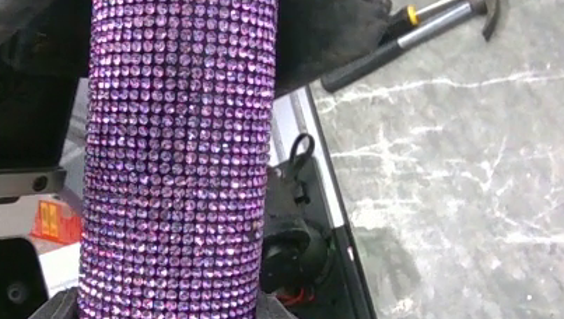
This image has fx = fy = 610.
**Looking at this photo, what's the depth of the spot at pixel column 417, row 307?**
About 511 mm

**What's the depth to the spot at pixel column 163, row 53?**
About 113 mm

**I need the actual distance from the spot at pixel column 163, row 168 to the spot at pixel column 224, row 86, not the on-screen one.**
About 20 mm

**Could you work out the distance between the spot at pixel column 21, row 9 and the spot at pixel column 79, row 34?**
About 97 mm

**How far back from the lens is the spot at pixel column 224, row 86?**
About 117 mm

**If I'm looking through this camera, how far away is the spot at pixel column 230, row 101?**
About 118 mm

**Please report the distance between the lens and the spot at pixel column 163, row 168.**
About 113 mm

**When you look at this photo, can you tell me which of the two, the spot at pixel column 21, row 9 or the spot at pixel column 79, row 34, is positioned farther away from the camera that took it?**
The spot at pixel column 79, row 34

